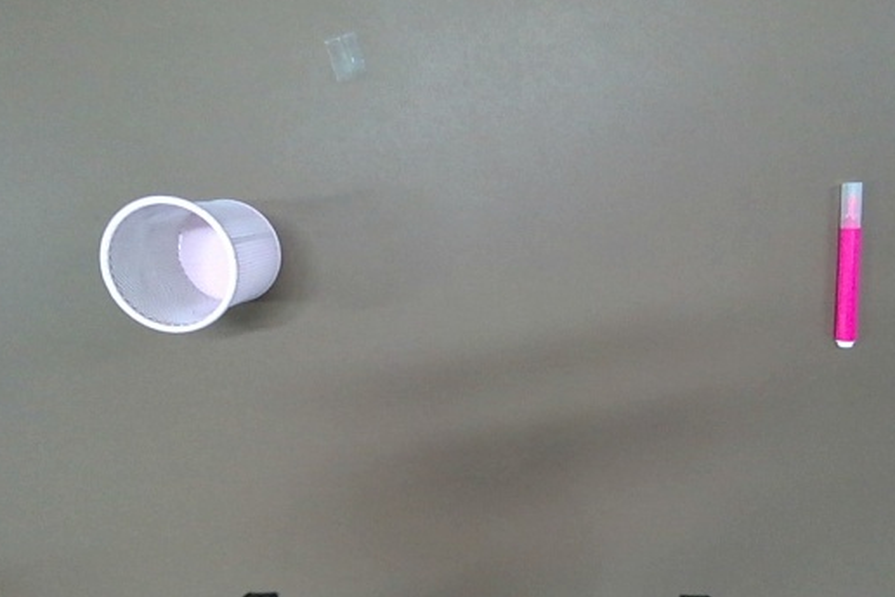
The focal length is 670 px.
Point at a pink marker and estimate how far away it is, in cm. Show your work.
Location: (849, 283)
Edge pixels: (845, 347), (852, 183)
Size in the image = √((852 − 845)² + (347 − 183)²) = 164 px
True size ≈ 13.1 cm
Depth = focal length × true size ÷ size in the image = 670 × 13.1 ÷ 164 = 53.5 cm
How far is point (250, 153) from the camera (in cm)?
51.6
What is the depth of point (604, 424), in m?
0.57
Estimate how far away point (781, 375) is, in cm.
56.3
